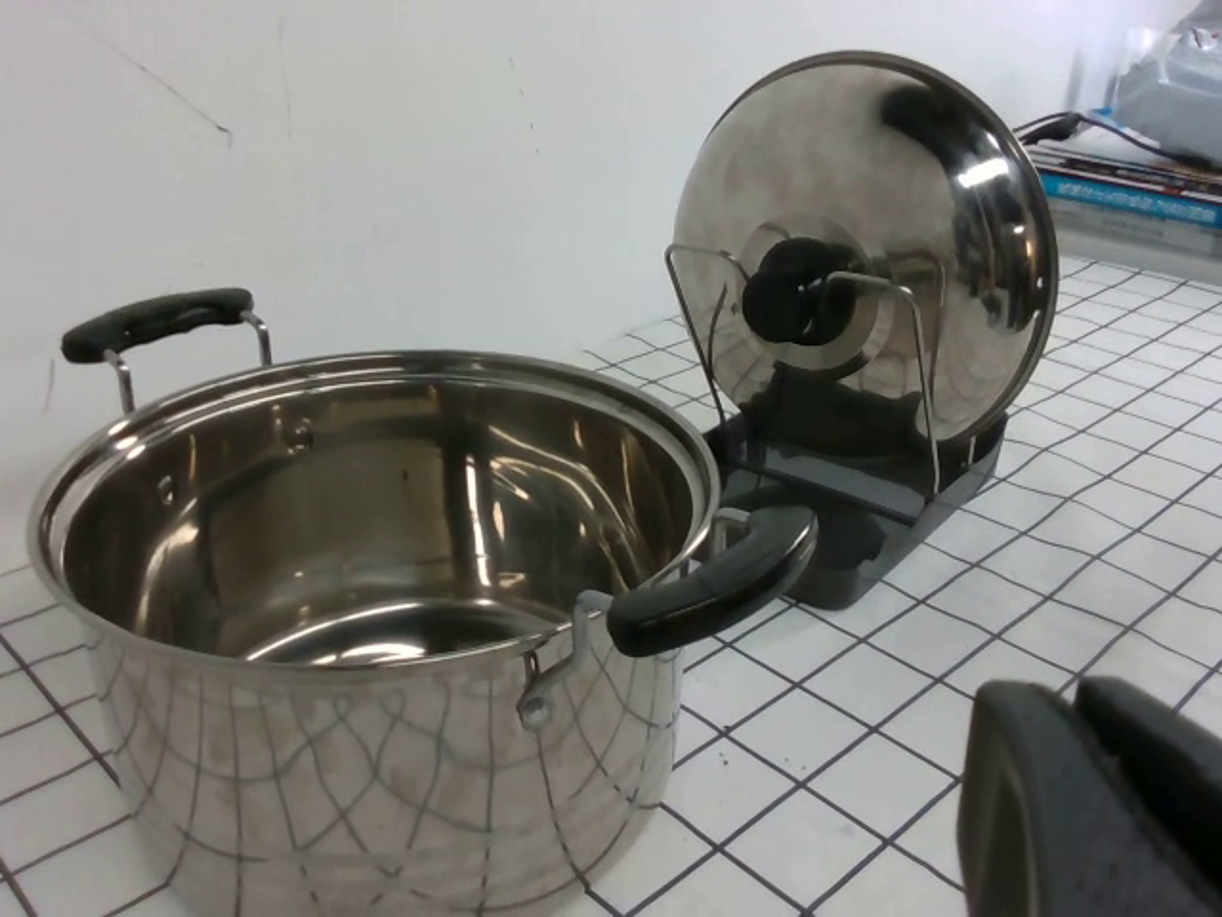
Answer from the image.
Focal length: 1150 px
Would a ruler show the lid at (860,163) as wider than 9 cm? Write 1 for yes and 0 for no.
1

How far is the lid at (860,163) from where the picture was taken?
Approximately 53.6 cm.

